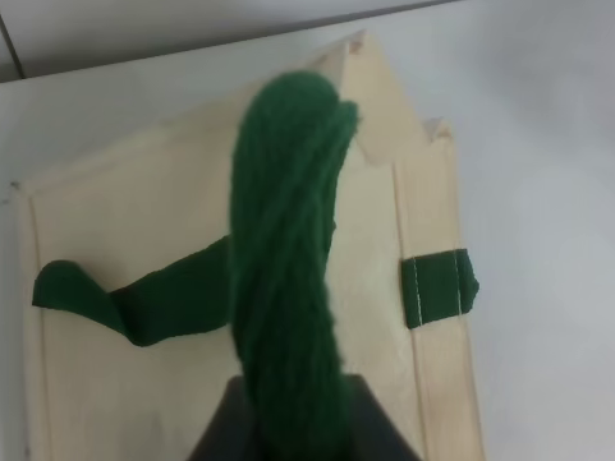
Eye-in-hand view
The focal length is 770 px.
Locate the cream bag and estimate the distance from the camera (centimetres).
Answer:
x=128, y=355, 41.6 centimetres
Depth to the surface at x=246, y=5, please. (in centimetres) Just the number.
Answer:
47.4
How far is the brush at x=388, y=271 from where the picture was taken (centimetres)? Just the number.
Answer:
no brush in this image
How far off is the surface at x=152, y=46 from whoever took this picture (centimetres)? Just the number.
Answer:
49.9
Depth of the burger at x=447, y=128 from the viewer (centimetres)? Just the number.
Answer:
can't see any burger
